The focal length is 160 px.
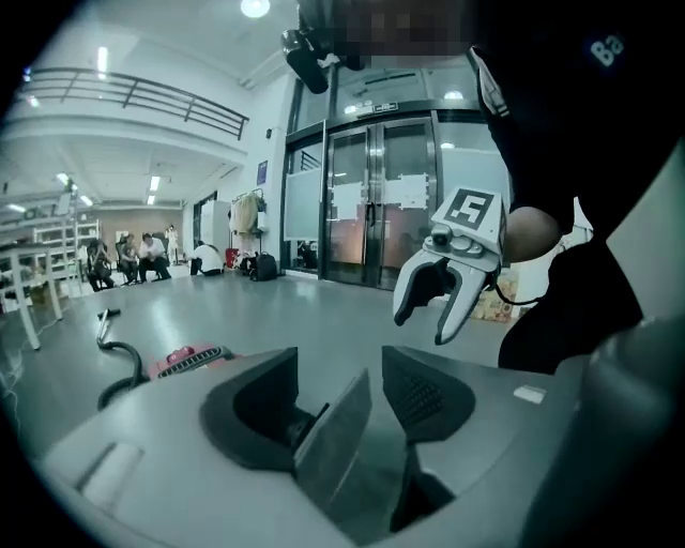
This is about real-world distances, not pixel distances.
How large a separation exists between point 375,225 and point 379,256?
0.440 m

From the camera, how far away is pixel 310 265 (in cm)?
288.3

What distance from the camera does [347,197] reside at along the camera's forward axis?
7.521 ft

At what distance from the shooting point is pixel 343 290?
85.62 inches

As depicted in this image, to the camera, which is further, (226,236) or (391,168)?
(226,236)

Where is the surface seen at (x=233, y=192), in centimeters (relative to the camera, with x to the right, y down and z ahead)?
(-261.1, -192.6, 322.6)

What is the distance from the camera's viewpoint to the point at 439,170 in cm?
166.0

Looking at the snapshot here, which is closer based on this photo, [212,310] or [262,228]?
[212,310]

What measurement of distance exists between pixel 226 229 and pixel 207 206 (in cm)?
79.0

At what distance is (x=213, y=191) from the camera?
12.817ft

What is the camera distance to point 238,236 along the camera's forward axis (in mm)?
2687

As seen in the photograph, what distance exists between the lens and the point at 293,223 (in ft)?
9.363

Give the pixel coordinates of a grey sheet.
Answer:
(336,438)

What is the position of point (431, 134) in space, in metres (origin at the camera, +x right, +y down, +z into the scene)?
(1.180, -1.827, 1.590)

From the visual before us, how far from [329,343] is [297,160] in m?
3.210

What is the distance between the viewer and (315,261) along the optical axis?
9.275ft

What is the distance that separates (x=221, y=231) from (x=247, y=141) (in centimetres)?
213.9
